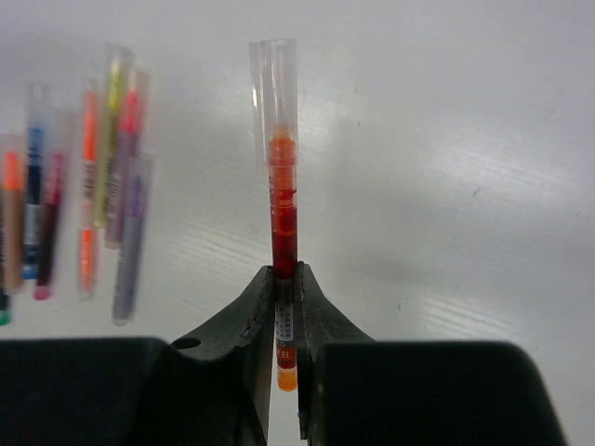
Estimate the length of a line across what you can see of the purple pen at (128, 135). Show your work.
Real size: about 12.0 cm
Endpoints: (109, 247), (140, 70)
Size in the image = sqrt((140 - 109)^2 + (247 - 70)^2) = 180 px
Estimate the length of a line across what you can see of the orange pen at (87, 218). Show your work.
Real size: about 15.3 cm
Endpoints: (86, 298), (90, 81)
Size in the image = sqrt((90 - 86)^2 + (298 - 81)^2) = 217 px
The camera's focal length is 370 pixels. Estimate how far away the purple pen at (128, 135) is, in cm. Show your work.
Distance = focal length * real size / size in the image = 370 * 12.0 / 180 = 24.7 cm
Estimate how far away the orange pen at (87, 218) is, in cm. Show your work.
Distance = focal length * real size / size in the image = 370 * 15.3 / 217 = 26.1 cm
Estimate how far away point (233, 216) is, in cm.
23.7
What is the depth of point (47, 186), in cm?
25.6
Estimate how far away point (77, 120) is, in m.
0.248
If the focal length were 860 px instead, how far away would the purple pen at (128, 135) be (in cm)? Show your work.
Distance = focal length * real size / size in the image = 860 * 12.0 / 180 = 57.3 cm
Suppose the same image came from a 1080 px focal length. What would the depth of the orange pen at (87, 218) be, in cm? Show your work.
Distance = focal length * real size / size in the image = 1080 * 15.3 / 217 = 76.1 cm
